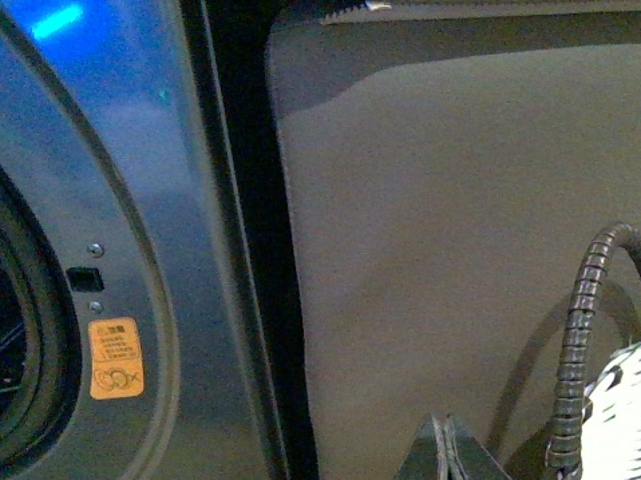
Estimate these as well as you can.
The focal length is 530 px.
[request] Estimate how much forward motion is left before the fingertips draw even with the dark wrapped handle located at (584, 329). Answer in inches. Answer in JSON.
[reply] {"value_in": 3.6}
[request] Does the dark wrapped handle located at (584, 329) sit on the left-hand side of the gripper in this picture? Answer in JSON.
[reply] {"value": false}
